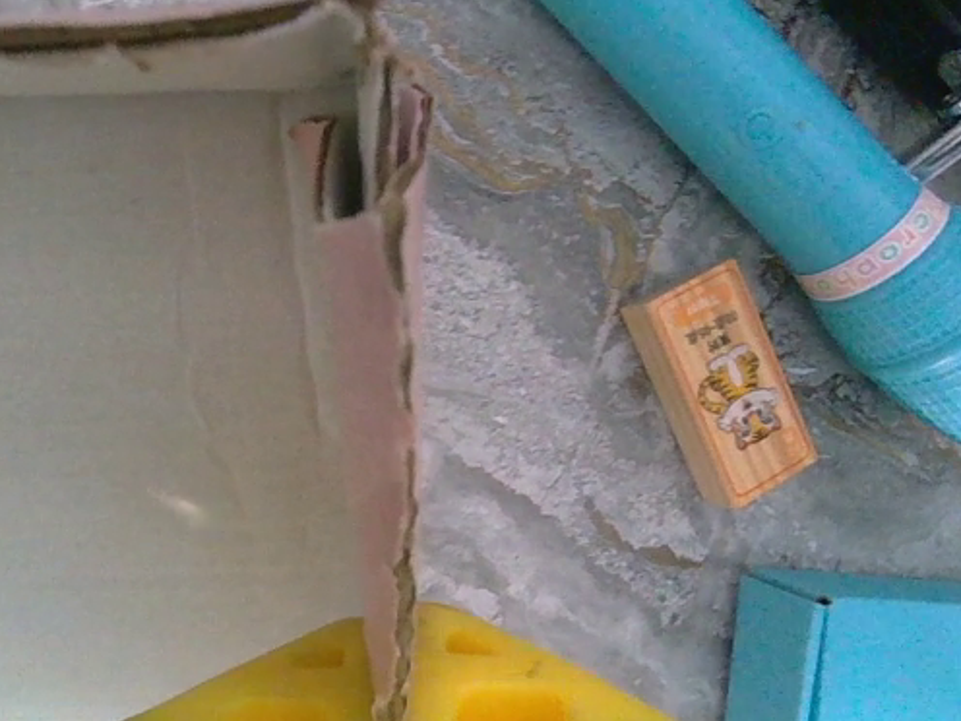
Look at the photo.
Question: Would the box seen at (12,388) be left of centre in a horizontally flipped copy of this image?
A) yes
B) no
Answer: B) no

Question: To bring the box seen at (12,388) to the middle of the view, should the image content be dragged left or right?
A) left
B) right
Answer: B) right

